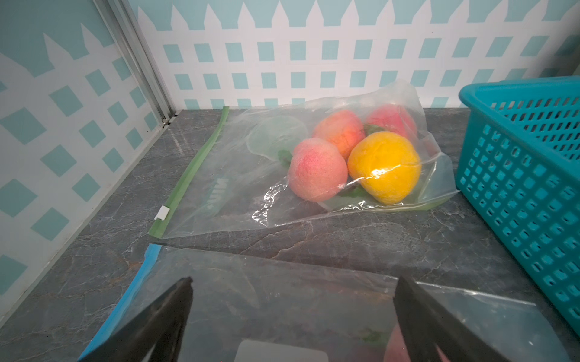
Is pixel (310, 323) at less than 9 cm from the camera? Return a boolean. False
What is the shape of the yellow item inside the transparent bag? The yellow item is round.
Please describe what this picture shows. Two transparent bags, one with a green strip and holding round pink and yellow fruit-like items and the other with a blue strip, lie on a dark grey surface beside a teal basket, with dark gripper fingers at the bottom edge.
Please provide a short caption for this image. Clear bags beside a teal basket
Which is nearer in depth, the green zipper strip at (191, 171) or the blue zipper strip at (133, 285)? Should be the blue zipper strip.
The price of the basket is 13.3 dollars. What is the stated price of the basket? 13.3 dollars
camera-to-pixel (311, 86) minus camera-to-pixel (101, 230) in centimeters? By about 18.7 cm.
